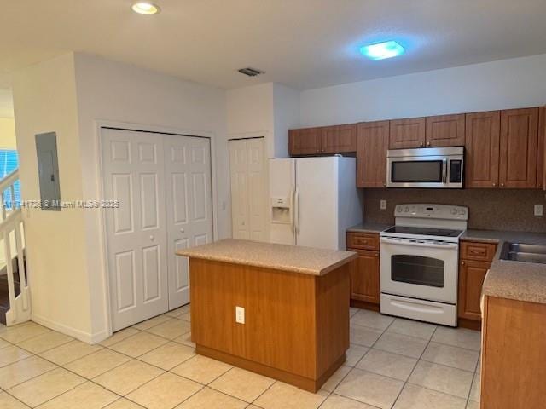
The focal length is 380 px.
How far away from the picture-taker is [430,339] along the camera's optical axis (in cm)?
337

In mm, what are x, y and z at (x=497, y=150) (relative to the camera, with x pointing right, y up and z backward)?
(2087, 503, -3494)

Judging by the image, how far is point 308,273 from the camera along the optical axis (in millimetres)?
2369

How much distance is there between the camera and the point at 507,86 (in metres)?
3.68

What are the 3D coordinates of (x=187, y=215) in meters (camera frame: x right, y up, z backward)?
(-0.99, -0.12, -4.35)

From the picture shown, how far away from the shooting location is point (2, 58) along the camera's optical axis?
131 inches

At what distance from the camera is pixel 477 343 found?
3270 mm

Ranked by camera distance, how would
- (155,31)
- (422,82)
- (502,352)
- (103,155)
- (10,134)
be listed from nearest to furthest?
(502,352) → (155,31) → (103,155) → (422,82) → (10,134)

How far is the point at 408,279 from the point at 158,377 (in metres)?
2.48

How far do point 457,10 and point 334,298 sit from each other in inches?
84.5

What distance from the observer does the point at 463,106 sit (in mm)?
3896

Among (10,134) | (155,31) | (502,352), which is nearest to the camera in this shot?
(502,352)

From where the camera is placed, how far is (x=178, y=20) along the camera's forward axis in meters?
2.60

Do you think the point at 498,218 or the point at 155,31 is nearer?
the point at 155,31

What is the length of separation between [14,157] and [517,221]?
7752mm

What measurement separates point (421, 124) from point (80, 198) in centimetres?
334

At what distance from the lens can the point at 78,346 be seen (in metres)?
3.36

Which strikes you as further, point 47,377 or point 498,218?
point 498,218

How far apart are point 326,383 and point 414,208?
229 centimetres

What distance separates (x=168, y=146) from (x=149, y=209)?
71cm

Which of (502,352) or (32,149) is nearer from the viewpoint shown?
(502,352)

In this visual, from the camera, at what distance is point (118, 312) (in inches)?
144

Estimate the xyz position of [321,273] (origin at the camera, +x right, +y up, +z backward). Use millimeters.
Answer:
(301, -429, -2350)
